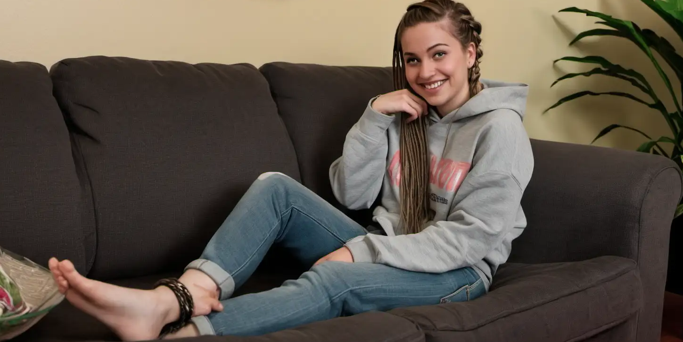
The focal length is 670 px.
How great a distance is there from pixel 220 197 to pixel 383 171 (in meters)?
0.40

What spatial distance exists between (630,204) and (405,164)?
50cm

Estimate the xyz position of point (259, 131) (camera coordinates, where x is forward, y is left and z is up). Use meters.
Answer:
(1.65, 0.20, 0.10)

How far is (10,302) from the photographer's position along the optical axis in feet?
3.33

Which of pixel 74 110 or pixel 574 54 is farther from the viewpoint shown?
pixel 574 54

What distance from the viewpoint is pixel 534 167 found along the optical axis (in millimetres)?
1692

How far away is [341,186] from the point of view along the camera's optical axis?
1.65 metres

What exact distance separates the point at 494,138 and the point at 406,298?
39 centimetres

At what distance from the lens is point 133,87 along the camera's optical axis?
1.55 metres

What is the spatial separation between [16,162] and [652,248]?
1.37 metres

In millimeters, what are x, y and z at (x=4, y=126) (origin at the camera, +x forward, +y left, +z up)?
(1369, 686, 90)

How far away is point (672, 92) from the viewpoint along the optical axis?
2293 mm

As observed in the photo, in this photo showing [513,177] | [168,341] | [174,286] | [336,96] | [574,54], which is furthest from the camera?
[574,54]

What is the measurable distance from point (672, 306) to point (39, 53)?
2.21m

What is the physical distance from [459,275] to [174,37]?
1067 mm

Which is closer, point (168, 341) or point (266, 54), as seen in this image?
point (168, 341)

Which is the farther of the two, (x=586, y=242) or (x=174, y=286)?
(x=586, y=242)

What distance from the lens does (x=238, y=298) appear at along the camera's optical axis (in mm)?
1161

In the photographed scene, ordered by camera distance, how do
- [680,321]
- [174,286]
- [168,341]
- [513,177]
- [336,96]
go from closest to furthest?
[168,341] < [174,286] < [513,177] < [336,96] < [680,321]

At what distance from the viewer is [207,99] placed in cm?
162

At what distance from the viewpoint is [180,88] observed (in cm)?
161

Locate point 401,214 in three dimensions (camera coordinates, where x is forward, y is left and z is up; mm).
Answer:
(1544, -137, -101)

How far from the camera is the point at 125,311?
1.03m
